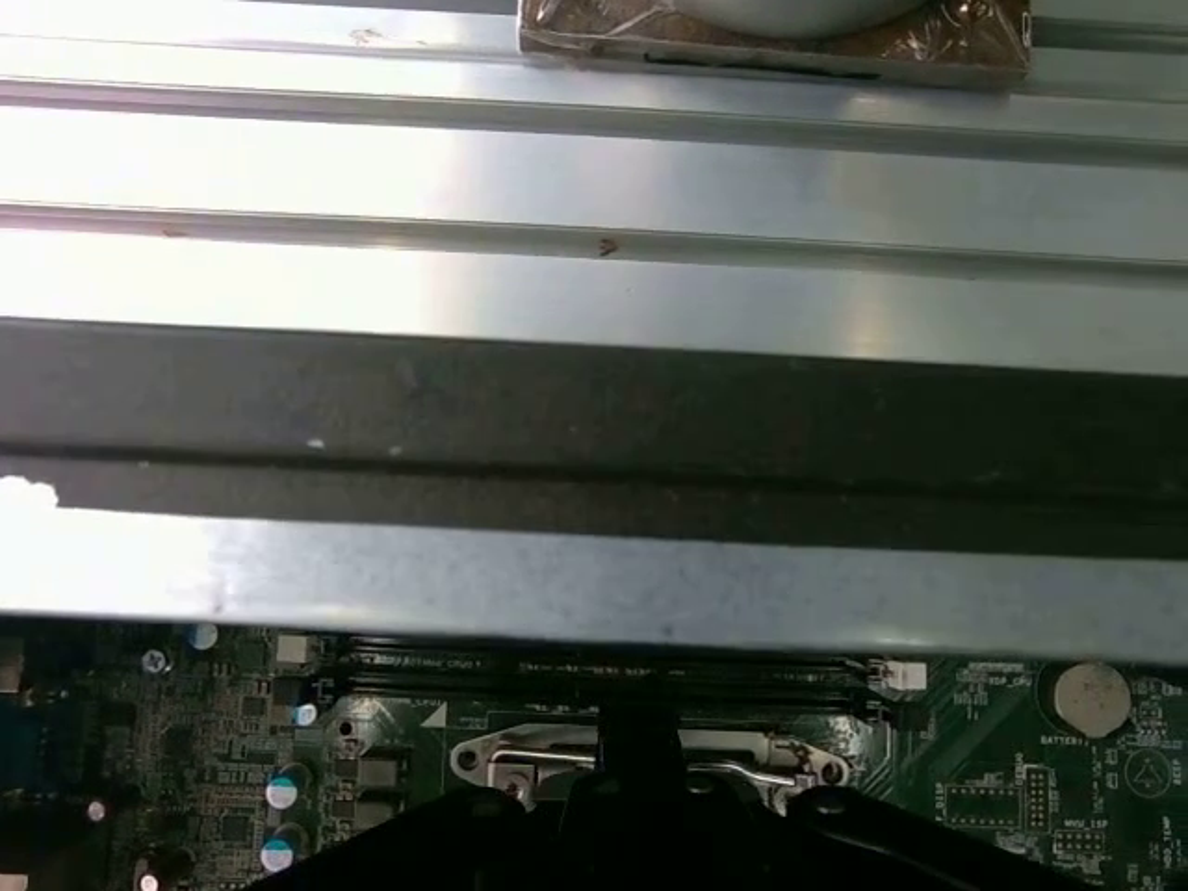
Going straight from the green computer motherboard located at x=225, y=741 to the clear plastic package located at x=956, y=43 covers 12 inches.
